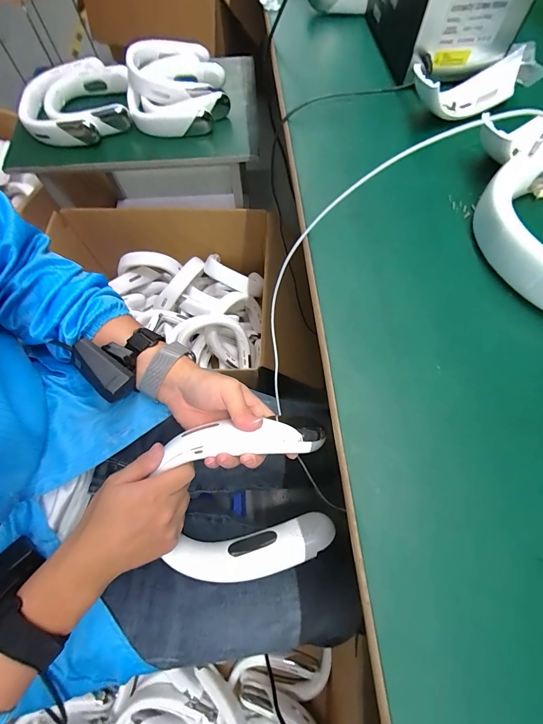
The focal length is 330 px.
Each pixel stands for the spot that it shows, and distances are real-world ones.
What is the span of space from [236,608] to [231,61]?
1.22 m

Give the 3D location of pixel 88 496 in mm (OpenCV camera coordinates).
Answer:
(-205, 150, 364)

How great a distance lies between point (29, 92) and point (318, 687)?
156.0cm

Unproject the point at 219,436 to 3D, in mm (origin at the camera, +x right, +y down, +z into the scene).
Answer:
(-53, 76, 334)

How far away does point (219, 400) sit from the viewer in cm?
33.5

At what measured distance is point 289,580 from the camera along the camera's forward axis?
41.1cm

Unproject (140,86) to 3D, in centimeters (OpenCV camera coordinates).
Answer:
(-30.6, -64.6, 76.2)

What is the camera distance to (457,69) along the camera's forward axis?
1.351 feet

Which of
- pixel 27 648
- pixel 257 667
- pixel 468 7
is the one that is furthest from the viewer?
pixel 257 667

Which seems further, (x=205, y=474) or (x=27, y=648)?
(x=205, y=474)

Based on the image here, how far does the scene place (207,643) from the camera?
36.7 centimetres

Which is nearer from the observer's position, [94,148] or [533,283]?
[533,283]

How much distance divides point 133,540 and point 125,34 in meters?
2.02

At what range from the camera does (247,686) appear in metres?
0.74

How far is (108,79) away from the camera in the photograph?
2.664 ft

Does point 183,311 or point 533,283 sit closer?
point 533,283

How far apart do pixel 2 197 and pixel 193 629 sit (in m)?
0.51

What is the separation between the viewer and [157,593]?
0.36 meters

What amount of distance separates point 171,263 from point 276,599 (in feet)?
2.80

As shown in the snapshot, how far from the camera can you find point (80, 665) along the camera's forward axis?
0.34 m

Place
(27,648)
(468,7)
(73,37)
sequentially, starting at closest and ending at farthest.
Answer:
(27,648) < (468,7) < (73,37)

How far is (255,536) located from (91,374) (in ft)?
0.88

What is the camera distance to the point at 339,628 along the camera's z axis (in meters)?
0.44
